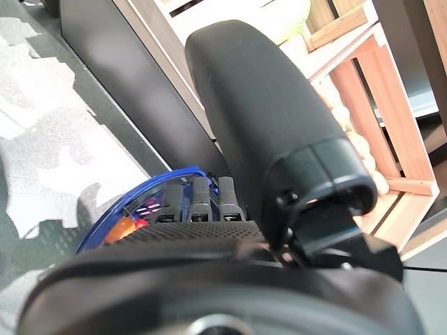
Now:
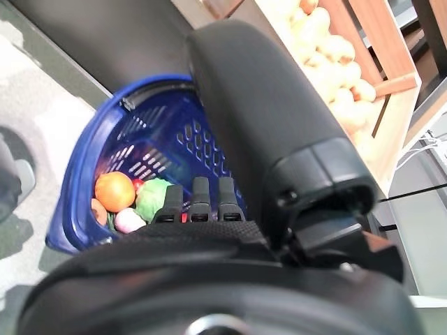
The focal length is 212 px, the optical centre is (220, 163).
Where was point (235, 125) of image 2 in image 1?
on the gripper
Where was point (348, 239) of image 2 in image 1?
on the gripper
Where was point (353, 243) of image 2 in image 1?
on the gripper
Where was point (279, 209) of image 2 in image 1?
on the gripper
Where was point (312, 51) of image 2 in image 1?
hidden
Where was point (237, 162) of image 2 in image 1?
on the gripper
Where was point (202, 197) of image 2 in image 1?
on the gripper
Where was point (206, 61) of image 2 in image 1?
on the gripper
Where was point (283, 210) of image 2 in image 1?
on the gripper
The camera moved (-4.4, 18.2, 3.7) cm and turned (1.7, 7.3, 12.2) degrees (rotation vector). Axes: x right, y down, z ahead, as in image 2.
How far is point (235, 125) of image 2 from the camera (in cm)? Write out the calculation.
In image 1: it moves with the camera, so can't triangulate
Depth ≈ 6.1 cm
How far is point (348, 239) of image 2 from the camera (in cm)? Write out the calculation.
In image 1: it moves with the camera, so can't triangulate
Depth ≈ 4.9 cm
